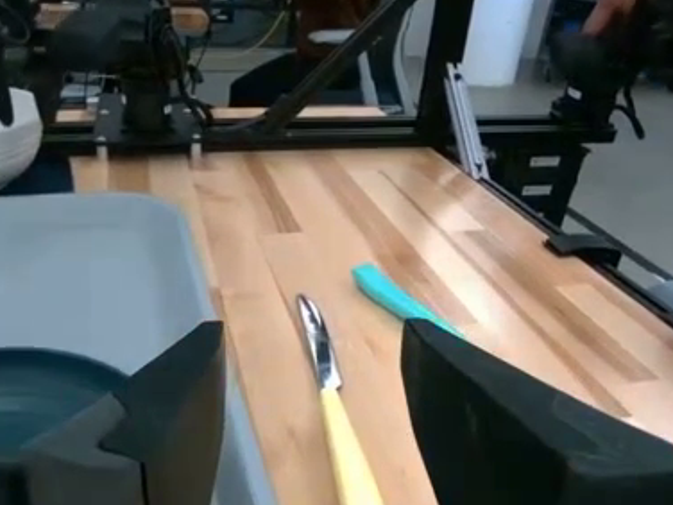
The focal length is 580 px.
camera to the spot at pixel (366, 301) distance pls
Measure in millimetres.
440 mm

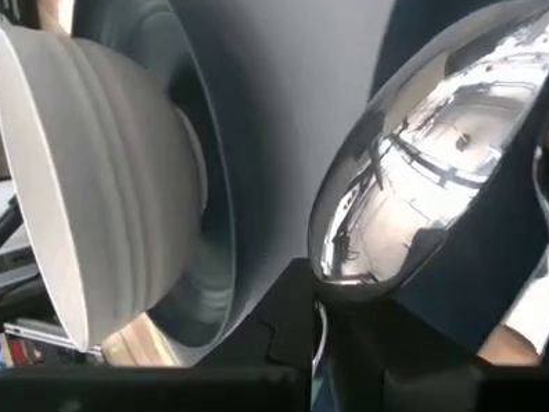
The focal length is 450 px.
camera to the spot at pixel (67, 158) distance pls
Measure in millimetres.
149 mm

